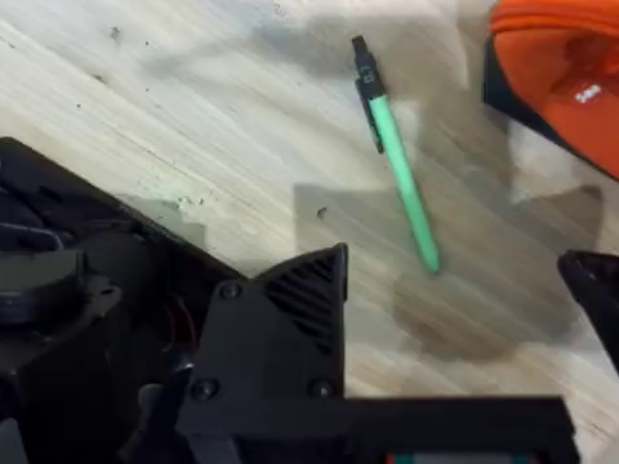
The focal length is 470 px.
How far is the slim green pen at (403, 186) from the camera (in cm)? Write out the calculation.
Physical span ≈ 14.8 cm
Opposite edges: (354, 38), (432, 273)
Span in the image = sqrt((432 - 354)^2 + (273 - 38)^2) = 248 px
Depth = focal length * physical span / span in the image = 470 * 14.8 / 248 = 28.0 cm
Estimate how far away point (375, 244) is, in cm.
30.1
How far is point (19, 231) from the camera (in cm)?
27.0
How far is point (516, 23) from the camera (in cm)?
20.8
